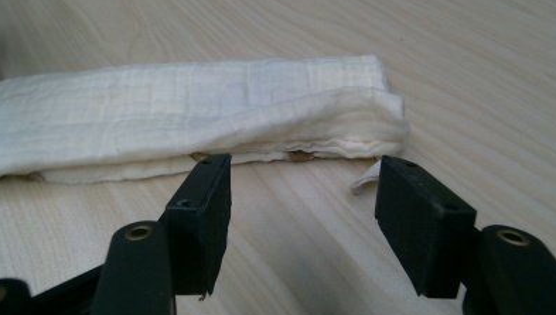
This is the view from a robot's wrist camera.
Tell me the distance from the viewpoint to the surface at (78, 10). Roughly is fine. 237mm
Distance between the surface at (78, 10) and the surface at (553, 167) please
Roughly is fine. 329mm
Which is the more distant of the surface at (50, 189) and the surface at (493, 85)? The surface at (493, 85)
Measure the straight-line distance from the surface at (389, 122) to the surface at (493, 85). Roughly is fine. 85mm
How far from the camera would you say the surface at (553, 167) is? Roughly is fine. 152mm
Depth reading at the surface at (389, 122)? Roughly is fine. 151mm
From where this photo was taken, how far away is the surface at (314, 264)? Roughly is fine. 130mm
